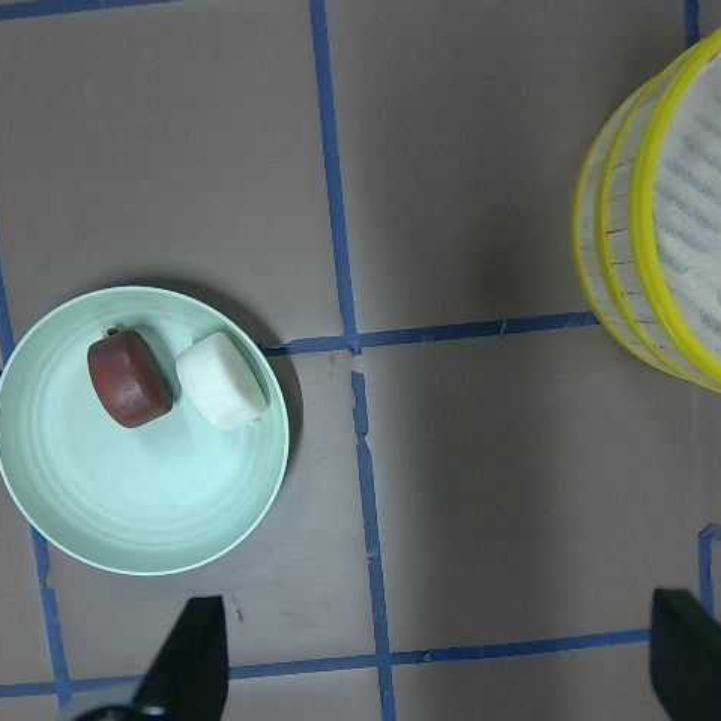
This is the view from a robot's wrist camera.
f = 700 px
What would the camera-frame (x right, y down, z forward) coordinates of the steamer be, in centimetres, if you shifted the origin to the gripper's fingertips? [12.1, -11.0, 23.6]
